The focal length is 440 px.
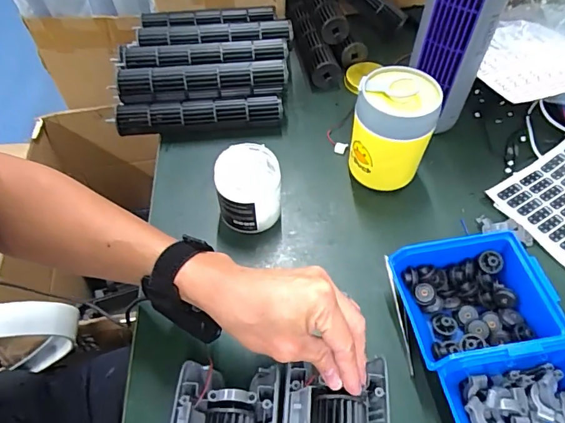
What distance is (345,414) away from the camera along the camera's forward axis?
13.81 inches

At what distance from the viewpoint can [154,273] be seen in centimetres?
35.6

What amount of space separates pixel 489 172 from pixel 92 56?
3.830 ft

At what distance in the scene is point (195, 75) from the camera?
0.60m

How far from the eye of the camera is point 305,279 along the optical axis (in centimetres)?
34.4

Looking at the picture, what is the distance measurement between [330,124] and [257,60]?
13.9 cm

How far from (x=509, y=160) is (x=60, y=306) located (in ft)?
2.09

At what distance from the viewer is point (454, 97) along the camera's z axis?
577mm

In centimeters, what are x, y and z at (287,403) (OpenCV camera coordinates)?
(0.4, 15.9, 36.0)

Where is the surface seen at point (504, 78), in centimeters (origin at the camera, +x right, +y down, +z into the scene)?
(29.5, -17.7, 57.9)

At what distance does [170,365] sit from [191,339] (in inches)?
1.27

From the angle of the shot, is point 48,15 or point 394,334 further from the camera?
point 48,15

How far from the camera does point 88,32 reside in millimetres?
1257

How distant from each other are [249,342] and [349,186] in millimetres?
294

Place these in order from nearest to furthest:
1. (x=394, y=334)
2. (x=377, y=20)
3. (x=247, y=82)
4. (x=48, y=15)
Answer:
(x=394, y=334) < (x=247, y=82) < (x=377, y=20) < (x=48, y=15)

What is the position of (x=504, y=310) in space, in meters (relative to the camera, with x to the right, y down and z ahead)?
(0.227, 0.101, 0.447)

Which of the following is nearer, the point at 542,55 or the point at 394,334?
the point at 394,334

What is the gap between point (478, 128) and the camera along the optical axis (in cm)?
64.3

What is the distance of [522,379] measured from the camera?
15.94 inches

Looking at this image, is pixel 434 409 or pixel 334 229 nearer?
pixel 434 409

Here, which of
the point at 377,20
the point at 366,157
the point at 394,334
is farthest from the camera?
the point at 377,20

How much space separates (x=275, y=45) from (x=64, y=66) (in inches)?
38.17

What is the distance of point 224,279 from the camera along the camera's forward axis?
353 mm
